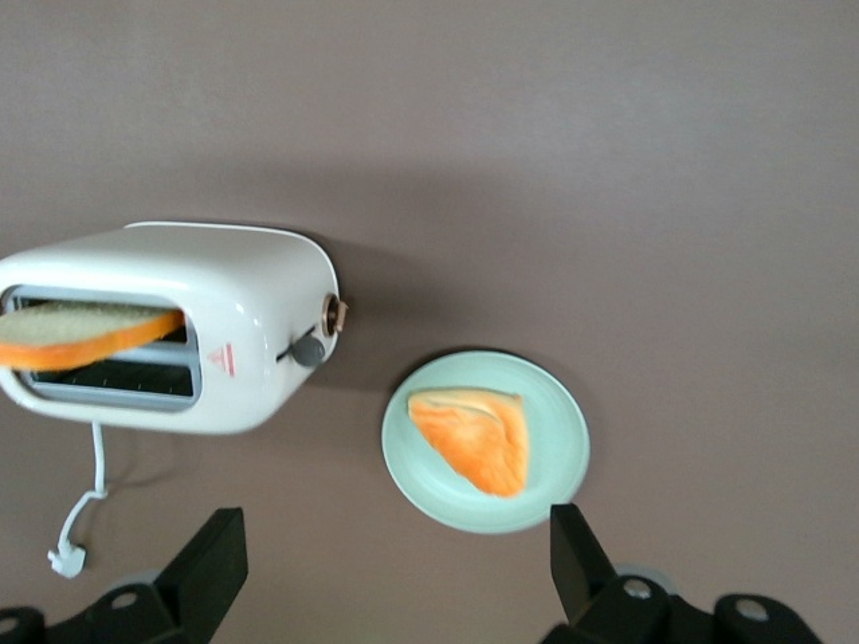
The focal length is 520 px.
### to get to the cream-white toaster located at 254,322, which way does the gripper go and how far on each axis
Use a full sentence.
In the end effector's own frame, reaching the cream-white toaster located at 254,322 takes a move of 11.1 cm left, 2.9 cm up and 19.2 cm forward.

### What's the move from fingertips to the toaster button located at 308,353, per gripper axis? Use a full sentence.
For the tool tip to get to the toaster button located at 308,353, move it 8.2 cm left, 0.4 cm up and 21.7 cm forward.

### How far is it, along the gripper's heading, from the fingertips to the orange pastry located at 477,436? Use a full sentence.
The forward distance from the fingertips along the approach axis to the orange pastry located at 477,436 is 30.7 cm.

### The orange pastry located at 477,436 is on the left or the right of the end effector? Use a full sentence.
From the hand's current position, the orange pastry located at 477,436 is to the right.

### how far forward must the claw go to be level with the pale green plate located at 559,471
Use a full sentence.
Measured along the approach axis, the fingertips are short of the pale green plate located at 559,471 by 34.2 cm.

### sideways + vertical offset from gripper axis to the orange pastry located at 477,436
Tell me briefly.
The gripper should go 4.6 cm right and 9.0 cm down.

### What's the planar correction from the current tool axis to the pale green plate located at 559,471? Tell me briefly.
Go 13.0 cm right and 13.9 cm down.

